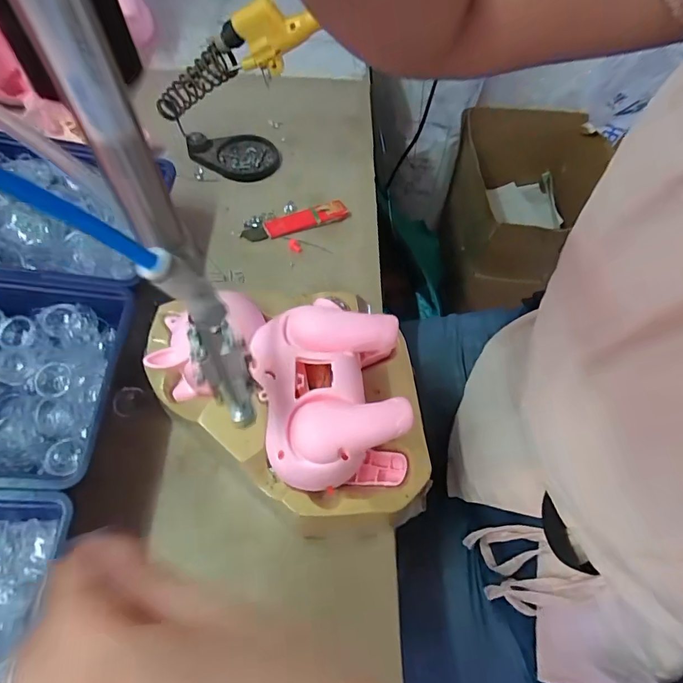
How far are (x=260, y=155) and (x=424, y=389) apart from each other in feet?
1.001

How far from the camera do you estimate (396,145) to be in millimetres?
876

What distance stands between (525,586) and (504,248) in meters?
0.633

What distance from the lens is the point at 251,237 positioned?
428 mm

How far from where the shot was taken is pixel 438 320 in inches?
19.24

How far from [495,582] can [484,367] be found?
17.7 cm

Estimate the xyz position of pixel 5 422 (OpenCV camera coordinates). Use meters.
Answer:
(-0.223, 0.055, 0.294)

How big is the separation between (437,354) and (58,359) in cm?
32.8

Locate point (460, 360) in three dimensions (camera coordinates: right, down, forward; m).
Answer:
(0.120, 0.020, 0.444)

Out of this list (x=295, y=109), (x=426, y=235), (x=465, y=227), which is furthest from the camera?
(x=426, y=235)

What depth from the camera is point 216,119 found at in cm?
51.1

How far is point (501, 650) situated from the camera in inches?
12.83

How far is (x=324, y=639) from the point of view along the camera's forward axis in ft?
0.461

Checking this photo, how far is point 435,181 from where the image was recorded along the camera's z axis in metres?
0.984

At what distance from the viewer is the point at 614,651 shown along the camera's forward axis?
0.925 feet

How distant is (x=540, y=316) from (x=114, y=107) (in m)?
0.264

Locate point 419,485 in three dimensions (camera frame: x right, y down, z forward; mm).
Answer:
(49, 90, 271)

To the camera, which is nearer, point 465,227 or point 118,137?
point 118,137

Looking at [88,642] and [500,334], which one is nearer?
[88,642]

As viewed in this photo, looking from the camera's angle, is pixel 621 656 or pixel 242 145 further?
pixel 242 145

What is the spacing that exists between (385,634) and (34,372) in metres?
0.289

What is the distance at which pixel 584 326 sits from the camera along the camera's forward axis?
0.226 m

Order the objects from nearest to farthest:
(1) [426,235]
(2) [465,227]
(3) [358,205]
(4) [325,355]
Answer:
(4) [325,355], (3) [358,205], (2) [465,227], (1) [426,235]
